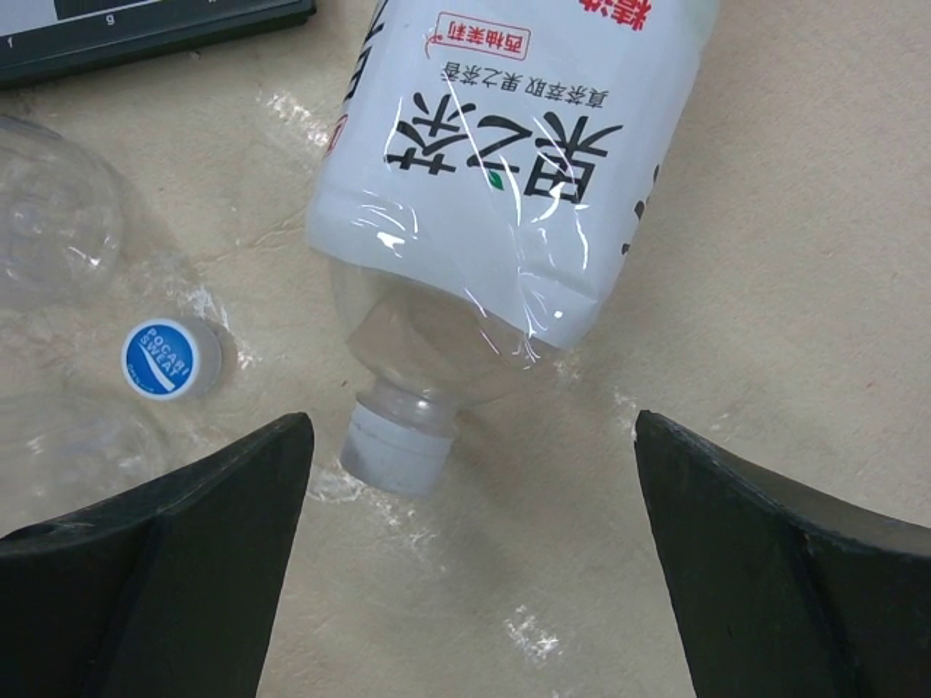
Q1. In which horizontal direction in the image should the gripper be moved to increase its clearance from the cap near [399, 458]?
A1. Right.

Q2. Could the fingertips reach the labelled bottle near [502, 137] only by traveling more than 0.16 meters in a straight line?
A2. No.

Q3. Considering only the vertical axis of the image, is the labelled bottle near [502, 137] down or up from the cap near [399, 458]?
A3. Up.

